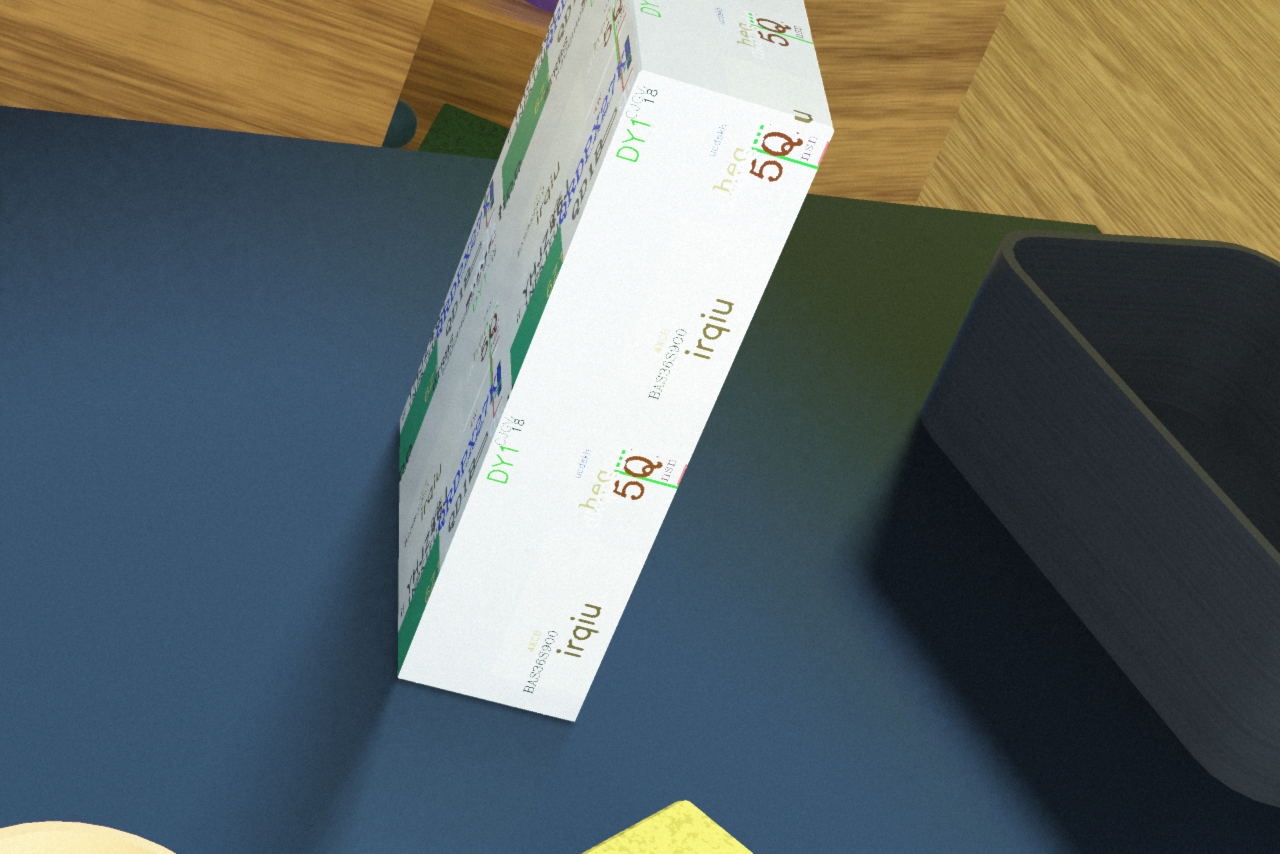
Given point (x=497, y=111) and the box at (x=594, y=331), return the one closer to the camera. Reply in plain English. It looks like the box at (x=594, y=331) is nearer.
Given point (x=484, y=467) and point (x=365, y=233), return the one closer to the camera. Reply in plain English. It looks like point (x=484, y=467) is nearer.
Given point (x=613, y=77) and point (x=851, y=406), return the one closer to the camera. Reply in plain English. It looks like point (x=613, y=77) is nearer.
